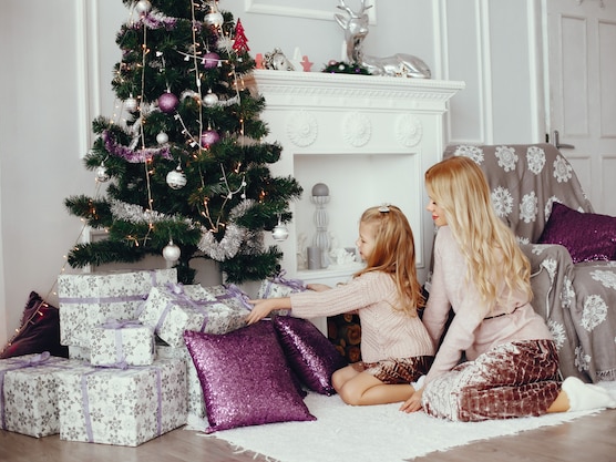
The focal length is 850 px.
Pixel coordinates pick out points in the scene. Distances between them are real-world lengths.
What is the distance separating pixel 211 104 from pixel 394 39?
5.39ft

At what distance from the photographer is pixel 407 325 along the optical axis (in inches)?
120

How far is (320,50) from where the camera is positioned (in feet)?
13.5

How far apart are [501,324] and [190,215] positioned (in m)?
1.19

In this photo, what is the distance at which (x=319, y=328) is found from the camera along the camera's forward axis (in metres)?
3.54

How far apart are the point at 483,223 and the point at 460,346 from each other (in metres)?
0.44

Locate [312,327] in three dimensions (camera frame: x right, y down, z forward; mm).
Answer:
(19, 369, 3242)

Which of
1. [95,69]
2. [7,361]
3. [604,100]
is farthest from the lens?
[604,100]

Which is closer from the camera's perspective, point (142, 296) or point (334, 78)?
point (142, 296)

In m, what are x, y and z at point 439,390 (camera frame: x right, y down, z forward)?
(0.43, 0.52, 2.76)

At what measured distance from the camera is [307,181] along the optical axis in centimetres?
412

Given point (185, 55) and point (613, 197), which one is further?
point (613, 197)

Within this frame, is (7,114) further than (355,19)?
No

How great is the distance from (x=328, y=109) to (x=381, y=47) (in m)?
0.78

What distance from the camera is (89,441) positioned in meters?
2.59

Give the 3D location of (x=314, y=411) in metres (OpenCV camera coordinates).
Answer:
(0.02, 0.61, 2.88)

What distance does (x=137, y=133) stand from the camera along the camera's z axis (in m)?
3.09

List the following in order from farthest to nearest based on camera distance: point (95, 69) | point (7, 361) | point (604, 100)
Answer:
point (604, 100)
point (95, 69)
point (7, 361)

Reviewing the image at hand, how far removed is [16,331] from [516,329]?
6.02 feet

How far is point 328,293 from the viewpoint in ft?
9.92

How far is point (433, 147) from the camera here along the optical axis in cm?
408

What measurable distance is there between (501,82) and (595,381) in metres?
2.23

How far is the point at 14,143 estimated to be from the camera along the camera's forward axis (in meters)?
3.24
